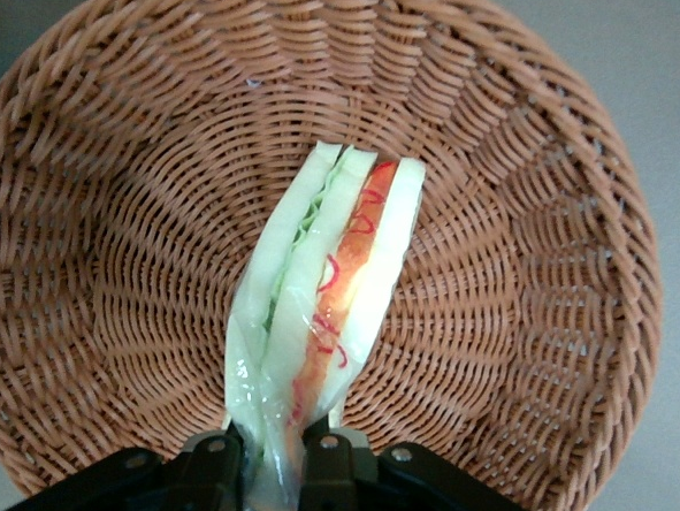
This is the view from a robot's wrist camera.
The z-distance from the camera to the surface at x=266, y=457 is 12.5cm.
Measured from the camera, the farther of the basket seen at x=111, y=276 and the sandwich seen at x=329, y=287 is the basket.
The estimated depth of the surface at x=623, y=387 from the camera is 17.1cm.
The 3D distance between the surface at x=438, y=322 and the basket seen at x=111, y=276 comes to 16.7cm.
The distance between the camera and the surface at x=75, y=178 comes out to 20.5cm.
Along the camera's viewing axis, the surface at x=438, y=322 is 21.6cm out.
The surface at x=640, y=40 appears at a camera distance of 20.4cm.
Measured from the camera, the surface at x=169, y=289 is 22.7cm away.
